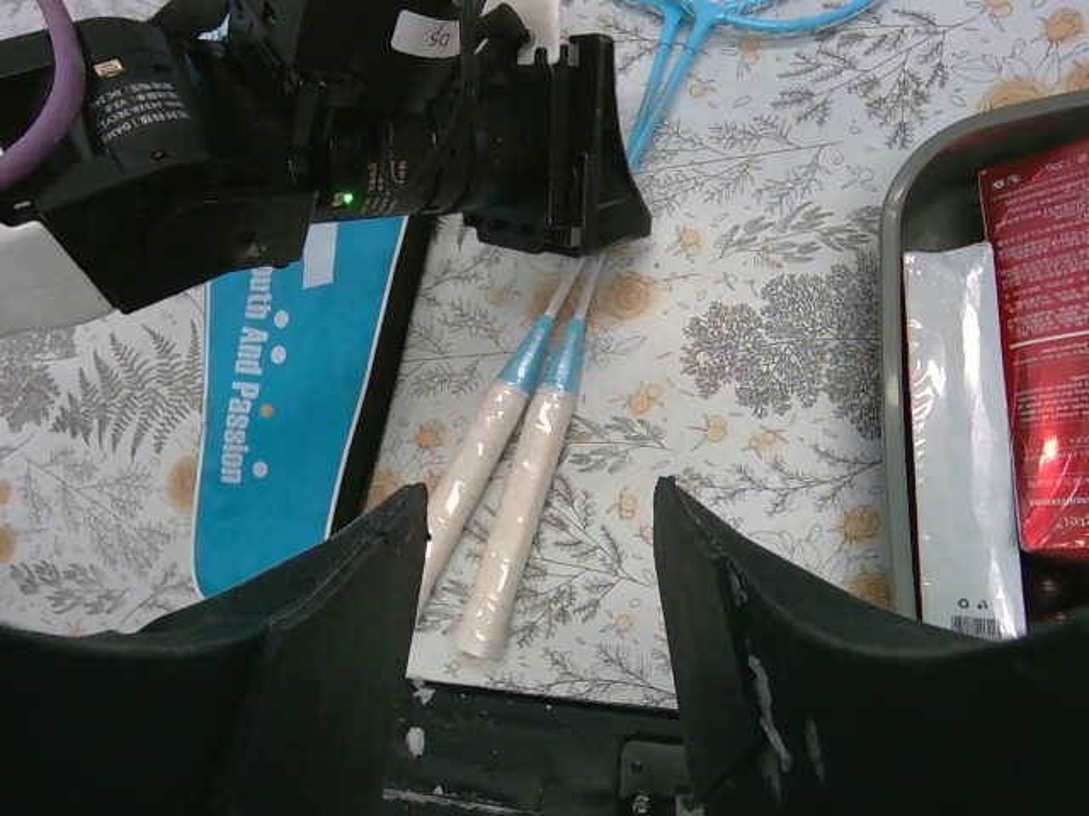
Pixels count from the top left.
Question: If the blue cover at x=293, y=332 stays put, which way does the white racket handle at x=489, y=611 go to reach it, right or left?
Answer: Left.

Question: From the camera's view, to reach the blue cover at x=293, y=332, which way must the grey tray at x=931, y=203 travel horizontally?
Answer: Left.

Question: Considering the gripper fingers open to 4 cm, is the white racket handle too wide to fit between them? Yes or no?
Answer: No.

Question: Moving the blue cover at x=293, y=332 toward the white racket handle: up or down, as seen in the picture?
Answer: Down.

